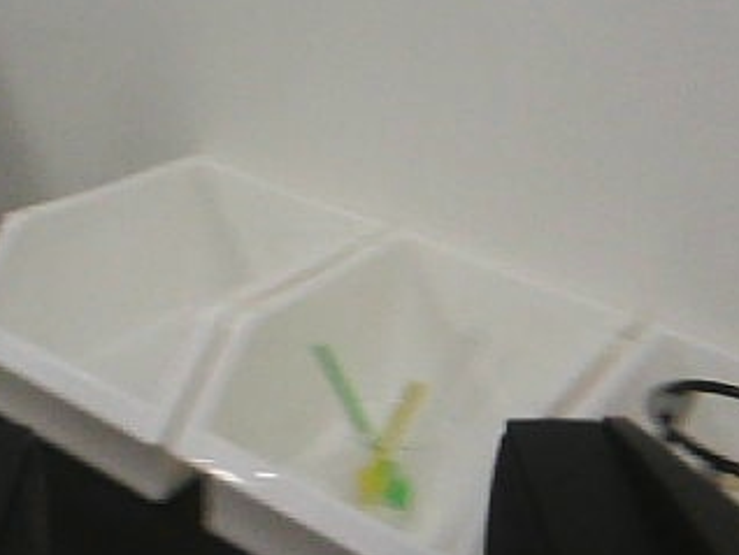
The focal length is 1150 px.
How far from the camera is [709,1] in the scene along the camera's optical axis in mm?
614

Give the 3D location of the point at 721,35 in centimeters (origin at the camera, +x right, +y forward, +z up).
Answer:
(18.3, 61.6, 12.7)

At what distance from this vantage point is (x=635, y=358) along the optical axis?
2.158ft

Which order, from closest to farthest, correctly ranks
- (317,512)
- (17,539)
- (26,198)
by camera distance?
(17,539)
(317,512)
(26,198)

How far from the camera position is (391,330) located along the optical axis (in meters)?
0.714

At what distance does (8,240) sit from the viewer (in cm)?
63.3

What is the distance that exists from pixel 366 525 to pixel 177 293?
29.3 centimetres

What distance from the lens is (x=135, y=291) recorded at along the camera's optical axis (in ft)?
2.422

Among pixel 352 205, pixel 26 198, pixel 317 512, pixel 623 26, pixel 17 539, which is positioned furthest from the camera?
pixel 26 198

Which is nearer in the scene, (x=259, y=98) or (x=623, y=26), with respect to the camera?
(x=623, y=26)

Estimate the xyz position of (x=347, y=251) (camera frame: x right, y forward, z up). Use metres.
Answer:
(-0.014, 0.693, 0.015)

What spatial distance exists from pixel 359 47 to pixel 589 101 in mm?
149

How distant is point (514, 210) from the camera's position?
69.9 cm

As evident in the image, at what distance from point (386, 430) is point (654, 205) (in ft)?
0.641

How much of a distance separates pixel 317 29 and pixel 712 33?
0.791ft

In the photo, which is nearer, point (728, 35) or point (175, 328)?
point (728, 35)

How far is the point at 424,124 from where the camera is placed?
71.2 centimetres

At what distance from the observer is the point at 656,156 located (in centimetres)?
65.0

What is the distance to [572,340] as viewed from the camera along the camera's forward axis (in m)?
0.693

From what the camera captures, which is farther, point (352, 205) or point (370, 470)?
point (352, 205)

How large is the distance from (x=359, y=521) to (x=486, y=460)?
198 mm

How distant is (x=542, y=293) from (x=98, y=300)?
0.889 ft

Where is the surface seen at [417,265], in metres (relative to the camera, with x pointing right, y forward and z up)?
(0.029, 0.732, 0.007)
